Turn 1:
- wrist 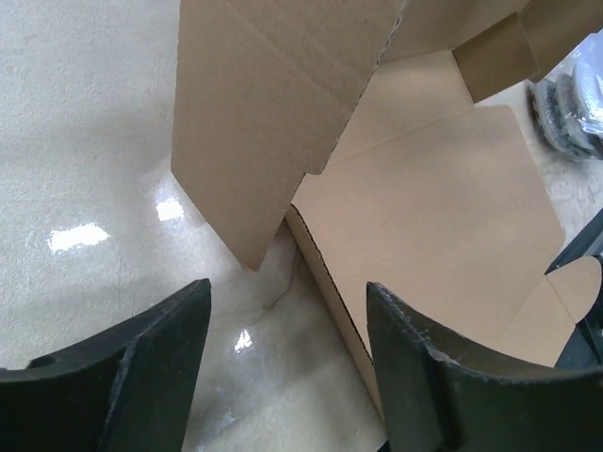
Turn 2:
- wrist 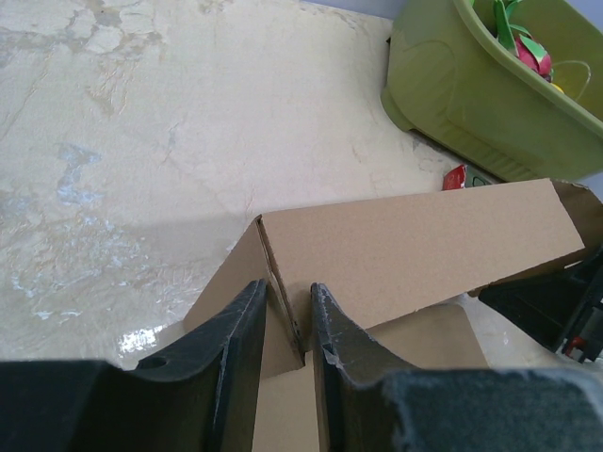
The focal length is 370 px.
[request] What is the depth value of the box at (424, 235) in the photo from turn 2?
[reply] approximately 19.9 centimetres
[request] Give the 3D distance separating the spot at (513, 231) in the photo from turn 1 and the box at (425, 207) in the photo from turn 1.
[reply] approximately 12.7 centimetres
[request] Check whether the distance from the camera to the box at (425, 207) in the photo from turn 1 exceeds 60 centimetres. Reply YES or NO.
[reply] NO
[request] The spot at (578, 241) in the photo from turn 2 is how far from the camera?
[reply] approximately 27.0 centimetres
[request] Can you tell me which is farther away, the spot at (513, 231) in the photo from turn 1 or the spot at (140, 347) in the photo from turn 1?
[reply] the spot at (513, 231) in the photo from turn 1
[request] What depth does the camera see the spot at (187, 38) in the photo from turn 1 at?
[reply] approximately 9.5 centimetres
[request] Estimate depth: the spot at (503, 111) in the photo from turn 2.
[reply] approximately 44.5 centimetres
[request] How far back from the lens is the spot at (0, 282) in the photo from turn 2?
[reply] approximately 25.1 centimetres
